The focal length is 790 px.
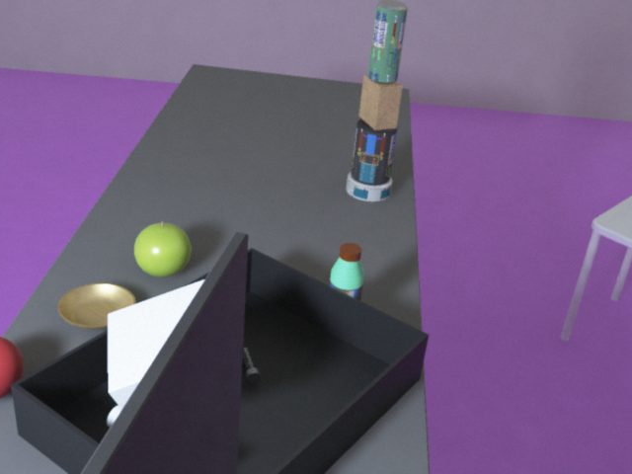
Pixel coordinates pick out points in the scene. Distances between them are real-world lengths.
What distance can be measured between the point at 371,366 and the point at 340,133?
791 mm

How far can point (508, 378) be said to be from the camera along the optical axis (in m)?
2.484

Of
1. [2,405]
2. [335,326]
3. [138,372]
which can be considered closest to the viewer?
[138,372]

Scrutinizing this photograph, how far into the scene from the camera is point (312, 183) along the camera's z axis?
1514 mm

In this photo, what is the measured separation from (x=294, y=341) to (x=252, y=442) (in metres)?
0.200

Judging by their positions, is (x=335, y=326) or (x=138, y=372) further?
(x=335, y=326)

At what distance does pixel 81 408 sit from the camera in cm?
94.3

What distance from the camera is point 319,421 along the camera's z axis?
3.139ft

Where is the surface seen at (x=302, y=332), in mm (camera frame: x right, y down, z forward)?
(-19, 134, 1105)

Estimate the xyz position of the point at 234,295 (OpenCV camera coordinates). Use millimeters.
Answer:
(-46, 33, 447)

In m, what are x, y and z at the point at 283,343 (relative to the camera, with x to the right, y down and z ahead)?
(-0.044, 0.146, 1.081)

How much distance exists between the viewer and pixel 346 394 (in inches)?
39.44

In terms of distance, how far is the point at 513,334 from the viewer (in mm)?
2691

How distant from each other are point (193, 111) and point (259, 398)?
0.949 metres

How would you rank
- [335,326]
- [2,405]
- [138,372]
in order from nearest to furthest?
[138,372], [2,405], [335,326]

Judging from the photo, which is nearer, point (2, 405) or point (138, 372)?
point (138, 372)

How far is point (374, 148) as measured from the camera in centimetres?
140.9

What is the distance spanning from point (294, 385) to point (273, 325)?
12.8cm

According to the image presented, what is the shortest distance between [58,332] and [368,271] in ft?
1.574

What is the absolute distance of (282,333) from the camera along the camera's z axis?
1100 millimetres

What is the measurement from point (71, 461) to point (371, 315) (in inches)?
16.33

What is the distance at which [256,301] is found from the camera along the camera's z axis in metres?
1.159
